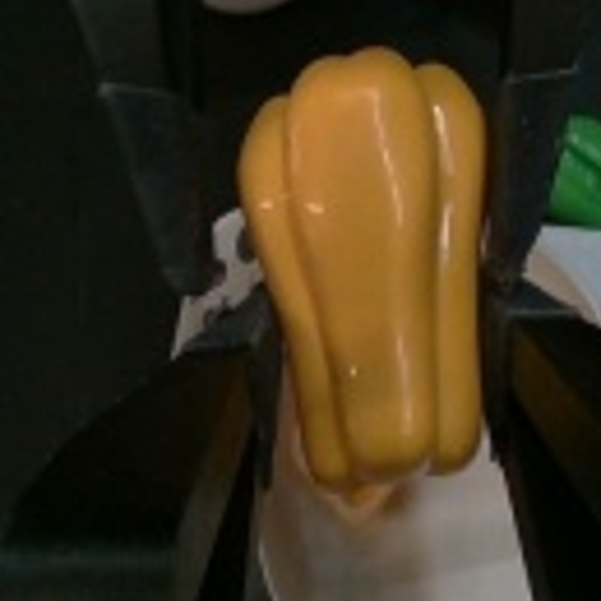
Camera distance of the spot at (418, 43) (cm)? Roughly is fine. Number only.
30
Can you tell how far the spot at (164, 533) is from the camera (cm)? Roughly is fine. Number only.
7
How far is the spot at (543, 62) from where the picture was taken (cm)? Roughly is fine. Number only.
12
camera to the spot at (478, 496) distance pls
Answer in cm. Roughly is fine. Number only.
24
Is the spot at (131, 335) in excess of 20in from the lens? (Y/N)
N
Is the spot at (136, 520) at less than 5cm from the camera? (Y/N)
N
